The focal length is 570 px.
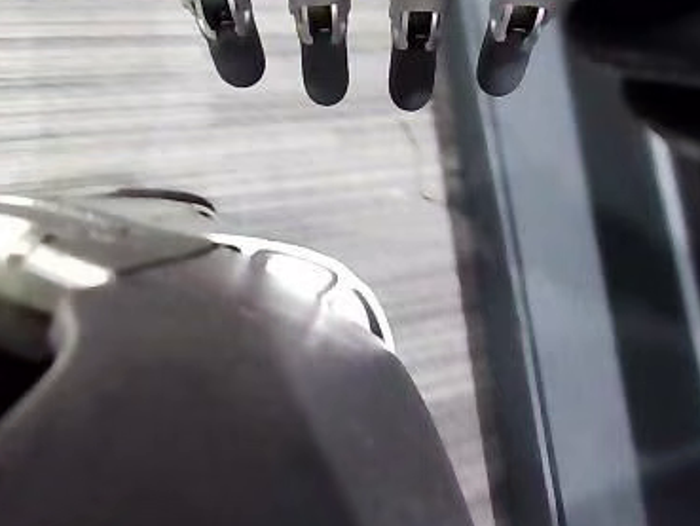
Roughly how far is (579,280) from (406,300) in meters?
0.190

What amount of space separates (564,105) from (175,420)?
57.0 cm

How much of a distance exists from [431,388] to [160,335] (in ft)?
1.794

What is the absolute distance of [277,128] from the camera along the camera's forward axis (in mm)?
620

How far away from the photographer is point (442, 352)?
67.4 cm

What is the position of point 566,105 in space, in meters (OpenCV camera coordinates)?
(0.231, -0.168, 0.594)

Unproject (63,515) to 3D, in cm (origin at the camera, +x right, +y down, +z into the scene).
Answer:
(-4.9, 4.4, 10.8)

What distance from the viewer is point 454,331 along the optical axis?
0.679 meters

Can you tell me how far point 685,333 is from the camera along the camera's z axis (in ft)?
2.120

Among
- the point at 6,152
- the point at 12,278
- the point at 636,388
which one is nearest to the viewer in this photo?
the point at 12,278

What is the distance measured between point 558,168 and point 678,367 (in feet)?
0.891

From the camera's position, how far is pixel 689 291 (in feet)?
2.128

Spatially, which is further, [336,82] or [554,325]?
[554,325]

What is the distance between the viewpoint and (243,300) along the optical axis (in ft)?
0.561

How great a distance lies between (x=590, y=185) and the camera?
1.987ft

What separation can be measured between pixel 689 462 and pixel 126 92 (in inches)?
28.48

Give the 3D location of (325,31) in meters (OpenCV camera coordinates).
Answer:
(-0.006, -0.059, 0.144)

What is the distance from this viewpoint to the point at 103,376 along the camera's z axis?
0.141 meters

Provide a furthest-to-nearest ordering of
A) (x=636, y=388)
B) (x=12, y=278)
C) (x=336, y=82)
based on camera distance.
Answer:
(x=636, y=388), (x=12, y=278), (x=336, y=82)

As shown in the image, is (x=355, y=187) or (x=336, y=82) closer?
(x=336, y=82)

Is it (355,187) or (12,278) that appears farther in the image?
(355,187)

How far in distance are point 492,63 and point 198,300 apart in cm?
10.4

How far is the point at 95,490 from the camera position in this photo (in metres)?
0.113
